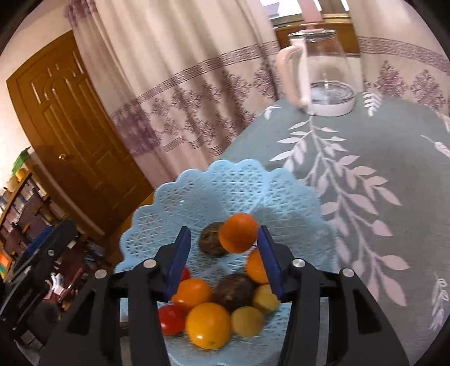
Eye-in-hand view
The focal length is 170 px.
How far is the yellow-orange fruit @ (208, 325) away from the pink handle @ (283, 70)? Around 36.8 cm.
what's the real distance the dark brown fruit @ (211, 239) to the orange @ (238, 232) Around 4.3 cm.
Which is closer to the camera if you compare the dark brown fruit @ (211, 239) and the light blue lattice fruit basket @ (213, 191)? The dark brown fruit.
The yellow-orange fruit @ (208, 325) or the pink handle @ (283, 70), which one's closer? The yellow-orange fruit.
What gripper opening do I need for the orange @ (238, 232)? Around 3.8 cm.
